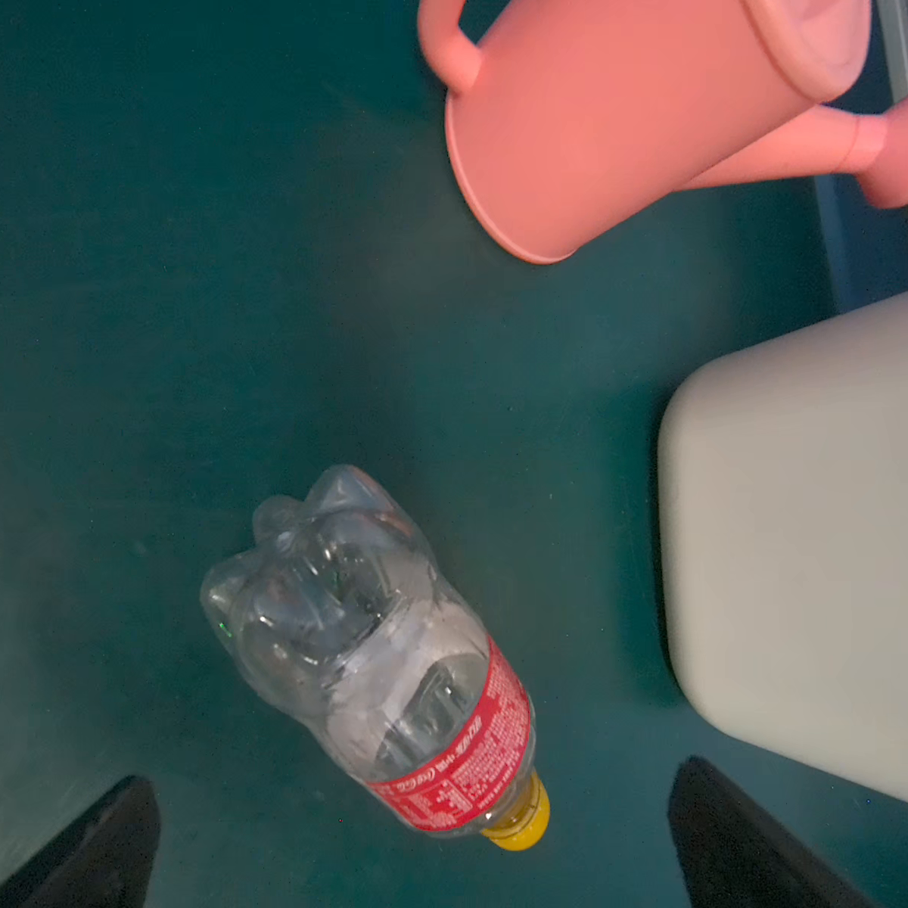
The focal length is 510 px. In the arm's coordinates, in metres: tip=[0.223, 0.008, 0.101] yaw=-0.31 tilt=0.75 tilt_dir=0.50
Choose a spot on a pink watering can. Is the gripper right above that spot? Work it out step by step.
Pink watering can: at (609, 102)
Where the gripper would land: (252, 679)
Gap right in the image ≈ 0.094 m
Gap up in the image ≈ 0.179 m
Image right, in the arm's axes = (cos(yaw), sin(yaw)) = (cos(-0.31), sin(-0.31)) = (0.952, -0.305)
Image up, in the arm's axes = (-sin(yaw), cos(yaw)) = (0.305, 0.952)
Move = gap right × image right + gap up × image up = 0.094 × (0.952, -0.305) + 0.179 × (0.305, 0.952) = (0.144, 0.142) m
Goal = tip + move = (0.223, 0.008) + (0.144, 0.142) = (0.367, 0.150) m
Length of the move = √(0.144² + 0.142²) = 0.202 m
Lined up (within 0.02 m)? 0.202 ≥ 0.02, so no
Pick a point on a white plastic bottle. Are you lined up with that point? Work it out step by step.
White plastic bottle: at (408, 720)
Where the gripper would land: (252, 679)
Gap right in the image ≈ 0.022 m
Gap up in the image ≈ 0.000 m
Image right, in the arm's axes = (cos(yaw), sin(yaw)) = (cos(-0.31), sin(-0.31)) = (0.952, -0.305)
Image up, in the arm's axes = (-sin(yaw), cos(yaw)) = (0.305, 0.952)
Move = gap right × image right + gap up × image up = 0.022 × (0.952, -0.305) + 0.000 × (0.305, 0.952) = (0.021, -0.007) m
Goal = tip + move = (0.223, 0.008) + (0.021, -0.007) = (0.244, 0.001) m
Length of the move = √(0.021² + (-0.007)²) = 0.022 m
Lined up (within 0.02 m)? 0.022 ≥ 0.02, so no
